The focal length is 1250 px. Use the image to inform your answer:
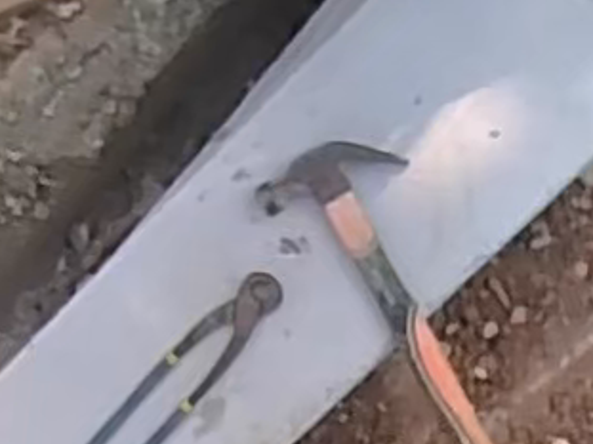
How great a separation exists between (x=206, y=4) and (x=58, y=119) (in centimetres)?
17.4

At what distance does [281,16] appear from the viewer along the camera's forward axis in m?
1.234

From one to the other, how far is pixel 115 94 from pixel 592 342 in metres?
0.504

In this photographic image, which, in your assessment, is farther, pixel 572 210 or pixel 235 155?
pixel 572 210

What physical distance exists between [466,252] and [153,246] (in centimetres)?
24.2

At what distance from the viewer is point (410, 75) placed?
0.914 meters

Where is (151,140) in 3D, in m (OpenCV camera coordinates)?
(-0.143, -0.081, 1.228)

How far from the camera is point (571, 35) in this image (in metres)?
0.907

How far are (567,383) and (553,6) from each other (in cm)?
42.7

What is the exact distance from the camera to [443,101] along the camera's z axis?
2.998 ft

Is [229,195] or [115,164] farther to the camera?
[115,164]

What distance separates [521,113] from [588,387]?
385 millimetres

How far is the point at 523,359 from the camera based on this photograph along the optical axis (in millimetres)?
1207

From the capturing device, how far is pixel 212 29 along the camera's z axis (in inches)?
48.01

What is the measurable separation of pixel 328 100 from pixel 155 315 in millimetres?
215

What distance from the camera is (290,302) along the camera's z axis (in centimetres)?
93.7

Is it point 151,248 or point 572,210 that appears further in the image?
point 572,210

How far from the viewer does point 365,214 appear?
3.017ft

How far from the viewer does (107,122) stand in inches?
44.70

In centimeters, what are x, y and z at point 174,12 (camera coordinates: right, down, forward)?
(-11.0, -18.9, 112.1)

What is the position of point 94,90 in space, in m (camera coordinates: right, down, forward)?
(-0.185, -0.121, 1.136)
